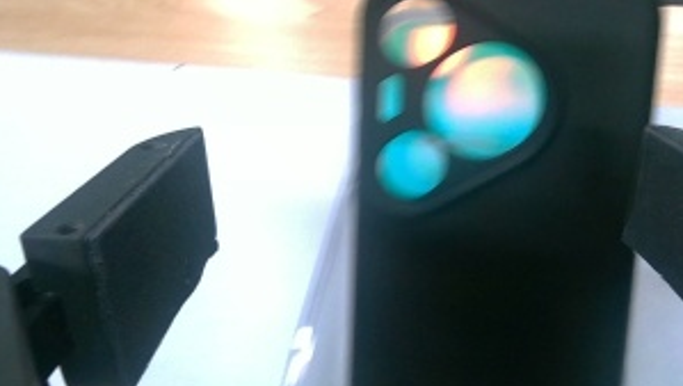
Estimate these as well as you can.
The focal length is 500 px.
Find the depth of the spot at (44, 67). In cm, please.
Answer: Its depth is about 34cm.
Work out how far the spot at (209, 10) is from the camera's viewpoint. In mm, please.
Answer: The spot at (209, 10) sits about 380mm away.
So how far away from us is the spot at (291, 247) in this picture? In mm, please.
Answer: 229mm or so.
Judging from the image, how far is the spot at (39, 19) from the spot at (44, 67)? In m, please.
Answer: That's roughly 0.11m.
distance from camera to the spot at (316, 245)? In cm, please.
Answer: It's about 23cm away.
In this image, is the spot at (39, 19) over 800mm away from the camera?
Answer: no
